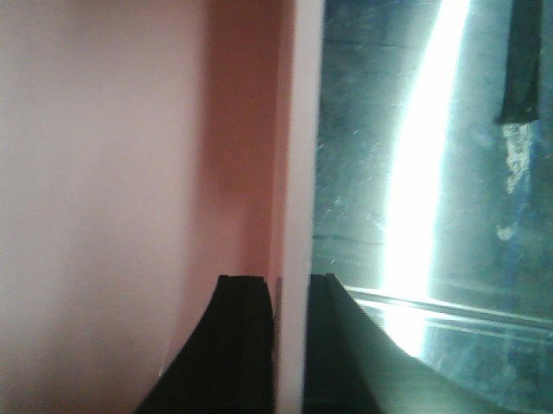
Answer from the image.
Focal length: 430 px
Which one's nearer, the point at 130,46 or the point at 463,100? The closer one is the point at 130,46.
Depth-wise, the point at 282,158 or the point at 340,354: which comes first? The point at 340,354 is closer to the camera.
How far into the scene is the point at 549,304, counting from the camera in inches? 8.3 inches or so.
Distance of the point at 420,210 from the lens in inches? Its depth is about 8.6 inches.
In this picture, how far from the camera is the point at 539,373 in inches? That's 8.1 inches.
